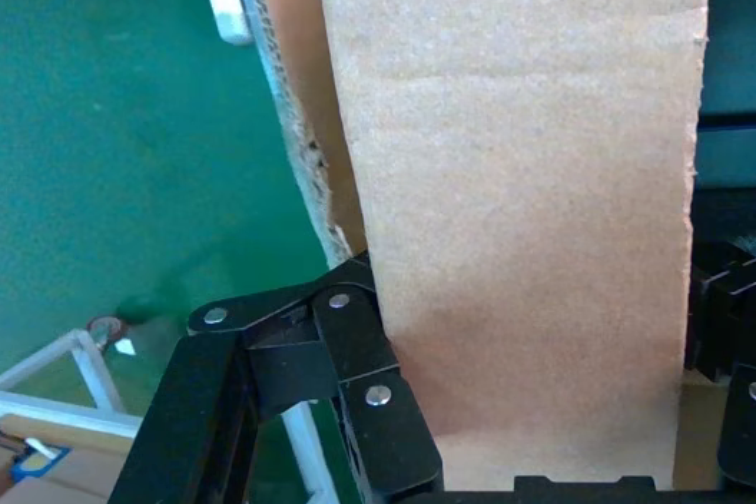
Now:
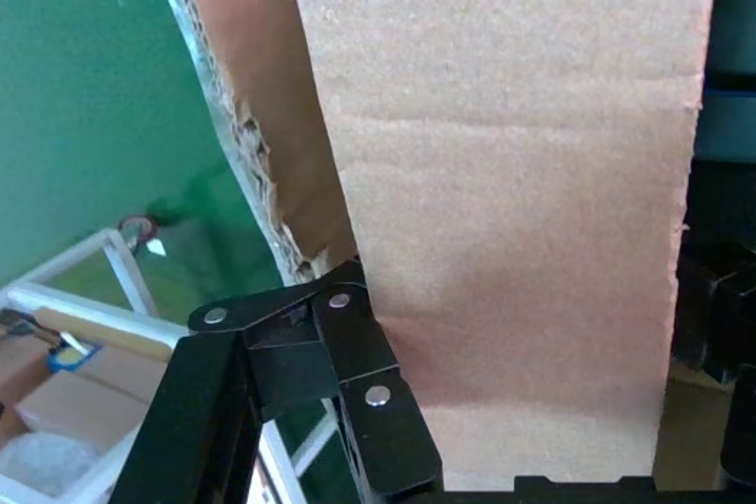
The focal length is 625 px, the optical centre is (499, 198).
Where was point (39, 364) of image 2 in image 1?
[2, 474]
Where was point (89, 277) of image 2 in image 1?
[54, 382]
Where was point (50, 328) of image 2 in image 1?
[14, 435]
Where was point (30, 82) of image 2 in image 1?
[0, 188]
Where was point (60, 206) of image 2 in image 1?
[25, 312]
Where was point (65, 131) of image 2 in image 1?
[33, 234]
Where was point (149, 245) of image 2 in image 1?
[118, 345]
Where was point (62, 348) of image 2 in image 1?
[27, 455]
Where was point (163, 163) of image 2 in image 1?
[134, 260]
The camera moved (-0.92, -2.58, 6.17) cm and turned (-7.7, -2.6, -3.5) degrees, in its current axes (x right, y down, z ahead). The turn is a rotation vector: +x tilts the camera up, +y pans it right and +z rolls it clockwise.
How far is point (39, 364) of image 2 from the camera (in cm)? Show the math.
Match in image 1: (2, 474)
Lens distortion: small
Without the rotation = (2, 474) rotated by (7.7, 2.6, 3.5) degrees = (55, 344)
Parallax in y = 344 - 364 = -20 px
Pixels from centre = 344 - 198 = 146 px
Depth = (focal length * move down - pixels from centre * move ahead) / parallax = (625 * (-2.58) - 146 * 6.17) / (-20) = (-1612.5 - 900.82) / (-20) = -2513.32 / (-20) = 125.7 cm
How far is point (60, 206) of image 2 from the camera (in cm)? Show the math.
Match in image 1: (25, 312)
Lens distortion: small
Without the rotation = (25, 312) rotated by (7.7, 2.6, 3.5) degrees = (70, 198)
Parallax in x = 70 - 60 = 10 px
Pixels from centre = 70 - 499 = -429 px
Depth = (focal length * move right - pixels from centre * move ahead) / parallax = (625 * (-0.92) - (-429) * 6.17) / 10 = (-575 - (-2646.93)) / 10 = 2071.93 / 10 = 207.2 cm
